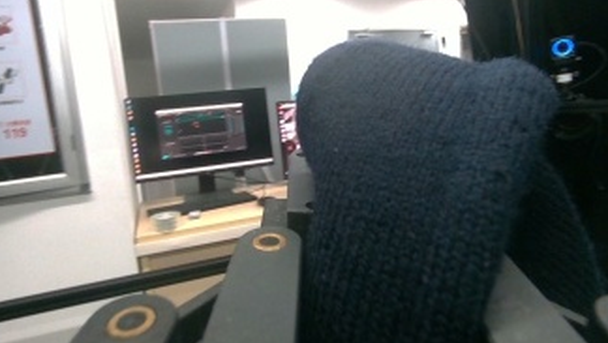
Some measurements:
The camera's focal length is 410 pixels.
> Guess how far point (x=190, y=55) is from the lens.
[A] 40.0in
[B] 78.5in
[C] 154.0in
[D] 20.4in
B
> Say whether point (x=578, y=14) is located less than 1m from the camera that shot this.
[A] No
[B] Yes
A
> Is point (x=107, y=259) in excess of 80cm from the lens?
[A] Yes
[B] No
A
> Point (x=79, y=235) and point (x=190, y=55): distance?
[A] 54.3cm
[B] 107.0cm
B
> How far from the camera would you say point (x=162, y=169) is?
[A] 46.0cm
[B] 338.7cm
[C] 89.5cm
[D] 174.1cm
D
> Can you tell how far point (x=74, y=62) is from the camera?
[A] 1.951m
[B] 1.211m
B
